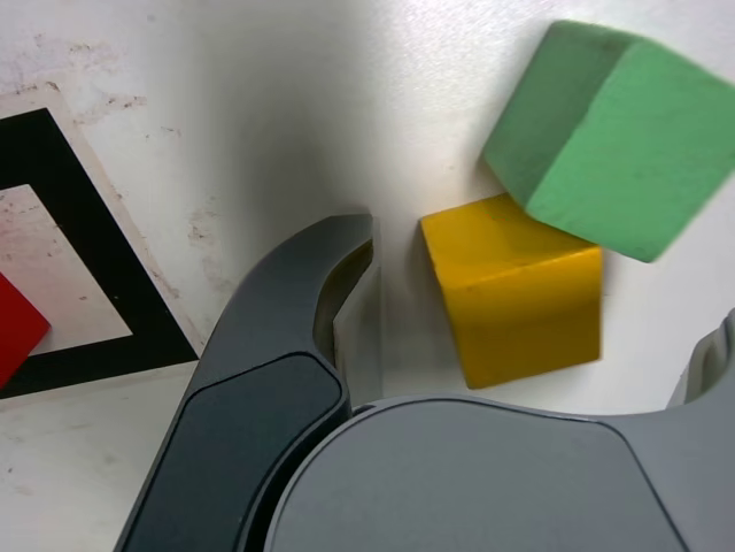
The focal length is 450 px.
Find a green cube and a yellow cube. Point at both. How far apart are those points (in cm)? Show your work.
Green cube: pixel (611, 143), depth ≈ 9.6 cm
Yellow cube: pixel (519, 281), depth ≈ 11.3 cm
Gap across the image ≈ 3.3 cm
Depth gap = 11.3 - 9.6 = 1.7 cm
Distance = √(gap across the image² + depth gap²) = √(3.3² + 1.7²) = 3.7 cm
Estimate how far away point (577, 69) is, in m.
0.10
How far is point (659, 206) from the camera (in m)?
0.10
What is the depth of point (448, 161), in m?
0.14
